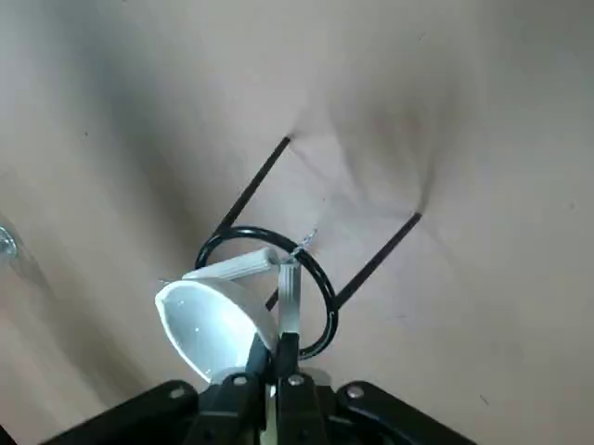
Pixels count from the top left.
Prompt: How far away from the viewer does the white clay triangle @ (282, 268) sit in cm? Just the number.
Response: 16.0

Prompt: If I'm looking through this camera, how far away is the white crucible @ (211, 323) in cm? Just the number.
Response: 16.9

Prompt: Estimate the camera's range to pixel (530, 131). I need it in cm. Just the number.
Response: 21.2

Prompt: Estimate the camera's range to pixel (406, 432). I need it in cm. Just the number.
Response: 8.5

